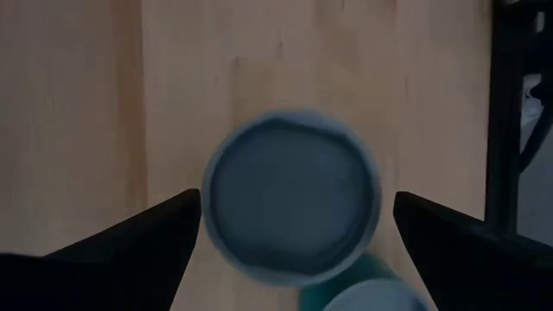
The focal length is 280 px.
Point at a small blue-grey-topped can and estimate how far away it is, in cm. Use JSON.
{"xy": [292, 207], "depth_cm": 11.0}
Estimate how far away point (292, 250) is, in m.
0.110
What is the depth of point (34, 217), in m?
0.148
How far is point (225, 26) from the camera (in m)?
0.151
